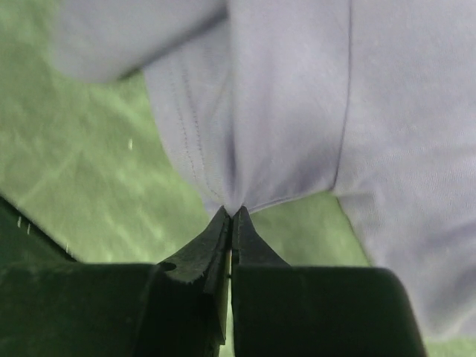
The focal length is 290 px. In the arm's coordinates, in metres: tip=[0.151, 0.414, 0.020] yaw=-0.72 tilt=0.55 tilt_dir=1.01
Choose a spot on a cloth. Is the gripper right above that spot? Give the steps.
Cloth: pixel (285, 100)
Going straight down, the gripper lands at: (234, 209)
Error right in the image ≈ 0.024 m
Error up in the image ≈ 0.056 m
Image right, in the arm's axes = (cos(yaw), sin(yaw)) = (cos(-0.72), sin(-0.72)) = (0.752, -0.659)
Image up, in the arm's axes = (-sin(yaw), cos(yaw)) = (0.659, 0.752)
Move = error right × image right + error up × image up = 0.024 × (0.752, -0.659) + 0.056 × (0.659, 0.752) = (0.055, 0.026) m
Target = tip + move = (0.151, 0.414) + (0.055, 0.026) = (0.206, 0.440) m
Length of the move = √(0.055² + 0.026²) = 0.061 m
Lined up (within 0.02 m)? 0.061 ≥ 0.02, so no
